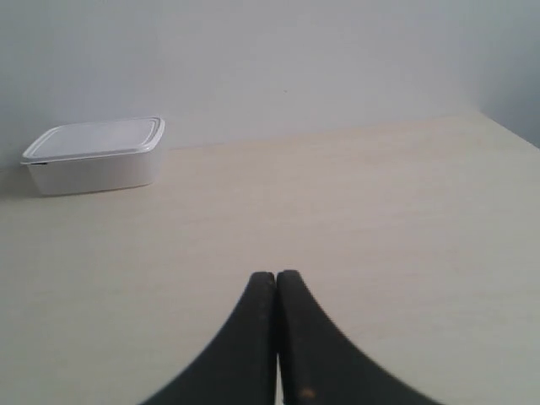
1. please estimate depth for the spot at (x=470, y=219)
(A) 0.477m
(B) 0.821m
A
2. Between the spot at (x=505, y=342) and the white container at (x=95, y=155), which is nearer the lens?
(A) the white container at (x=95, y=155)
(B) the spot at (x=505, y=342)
B
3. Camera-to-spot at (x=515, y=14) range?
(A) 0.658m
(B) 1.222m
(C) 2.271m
A
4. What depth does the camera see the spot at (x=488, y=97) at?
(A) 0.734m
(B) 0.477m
A
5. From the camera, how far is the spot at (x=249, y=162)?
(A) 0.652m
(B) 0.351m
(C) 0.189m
A
